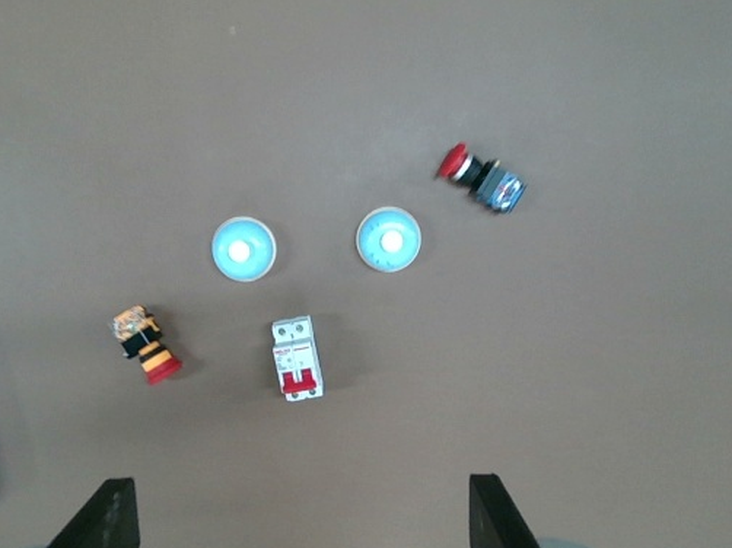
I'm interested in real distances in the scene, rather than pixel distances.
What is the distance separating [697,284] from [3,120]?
725mm

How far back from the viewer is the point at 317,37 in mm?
551

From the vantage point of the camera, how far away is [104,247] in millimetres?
561

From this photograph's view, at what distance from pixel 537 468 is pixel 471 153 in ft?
1.121

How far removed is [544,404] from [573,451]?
0.205 feet

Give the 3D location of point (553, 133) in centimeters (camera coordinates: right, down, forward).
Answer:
(18.7, -14.1, 57.3)

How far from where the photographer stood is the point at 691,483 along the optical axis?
2.041 feet

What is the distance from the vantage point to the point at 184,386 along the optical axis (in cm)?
58.1

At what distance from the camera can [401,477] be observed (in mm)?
605

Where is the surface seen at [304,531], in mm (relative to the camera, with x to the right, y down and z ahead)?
(-68, 280, 605)

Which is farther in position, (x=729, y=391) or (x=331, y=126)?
(x=729, y=391)

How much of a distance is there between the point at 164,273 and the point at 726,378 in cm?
60.1

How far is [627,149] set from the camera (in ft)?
1.899

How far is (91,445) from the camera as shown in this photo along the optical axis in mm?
581

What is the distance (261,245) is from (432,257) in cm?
17.3

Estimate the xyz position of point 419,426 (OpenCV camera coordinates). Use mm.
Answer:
(56, 162, 600)

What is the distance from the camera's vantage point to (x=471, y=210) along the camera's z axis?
57.8 cm

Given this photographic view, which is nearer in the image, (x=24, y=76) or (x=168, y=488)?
(x=24, y=76)

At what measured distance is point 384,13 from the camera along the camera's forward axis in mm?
552

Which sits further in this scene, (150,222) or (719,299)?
(719,299)
